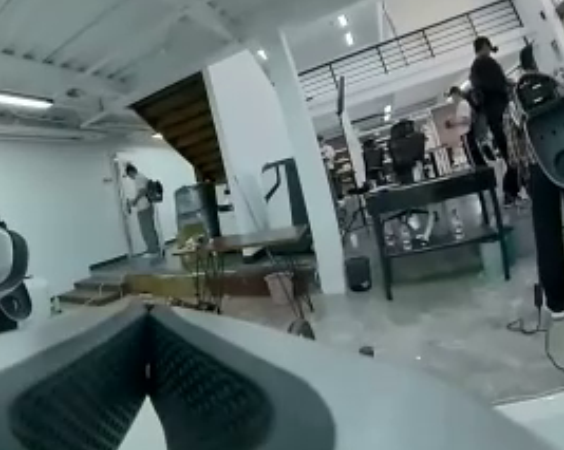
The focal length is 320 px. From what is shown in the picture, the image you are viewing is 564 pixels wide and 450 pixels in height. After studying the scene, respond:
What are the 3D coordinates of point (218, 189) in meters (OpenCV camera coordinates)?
(-0.933, -0.527, 4.805)

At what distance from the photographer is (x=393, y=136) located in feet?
12.10

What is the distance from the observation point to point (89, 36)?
2312mm

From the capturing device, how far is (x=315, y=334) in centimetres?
247.2

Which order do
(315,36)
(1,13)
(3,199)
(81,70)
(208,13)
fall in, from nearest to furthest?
(1,13) < (208,13) < (81,70) < (3,199) < (315,36)

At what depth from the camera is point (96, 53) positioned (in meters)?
2.67

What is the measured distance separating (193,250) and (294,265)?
119.8 centimetres

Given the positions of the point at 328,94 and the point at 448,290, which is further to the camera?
the point at 328,94

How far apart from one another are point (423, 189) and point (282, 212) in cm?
161.8

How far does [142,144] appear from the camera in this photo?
5.43m

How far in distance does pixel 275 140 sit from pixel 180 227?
195.0 cm

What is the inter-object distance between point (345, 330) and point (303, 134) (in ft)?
5.76

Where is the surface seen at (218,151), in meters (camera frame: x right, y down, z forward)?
(-0.972, -1.164, 4.982)

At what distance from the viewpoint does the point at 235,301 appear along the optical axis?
11.294 feet

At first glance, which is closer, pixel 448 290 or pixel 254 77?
pixel 448 290

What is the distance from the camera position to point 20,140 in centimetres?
351.3

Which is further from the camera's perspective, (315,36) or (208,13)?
(315,36)

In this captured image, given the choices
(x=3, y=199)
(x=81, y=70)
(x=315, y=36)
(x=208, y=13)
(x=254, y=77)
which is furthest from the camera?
(x=315, y=36)

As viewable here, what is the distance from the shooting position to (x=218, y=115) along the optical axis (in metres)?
3.46

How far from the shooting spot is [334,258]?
320.8 centimetres

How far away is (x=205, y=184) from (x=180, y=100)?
1324mm

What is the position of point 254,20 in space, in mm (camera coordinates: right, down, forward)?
(-166, -2119, 2970)

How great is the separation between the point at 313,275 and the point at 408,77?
6.46 m
